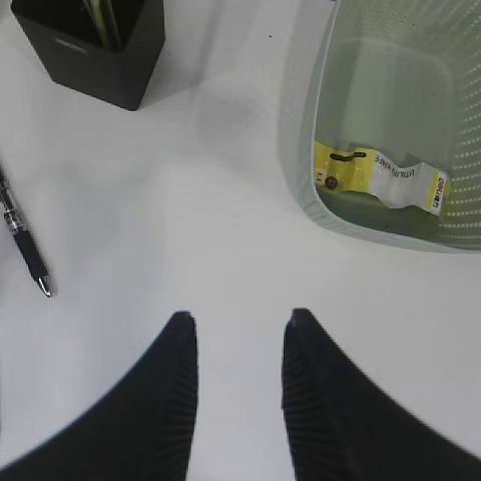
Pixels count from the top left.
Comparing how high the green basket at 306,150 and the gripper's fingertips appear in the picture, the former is higher.
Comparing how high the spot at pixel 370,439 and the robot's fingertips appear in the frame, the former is lower.
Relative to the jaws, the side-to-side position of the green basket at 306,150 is 5 centimeters to the right.
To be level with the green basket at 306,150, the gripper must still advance 24 centimeters.
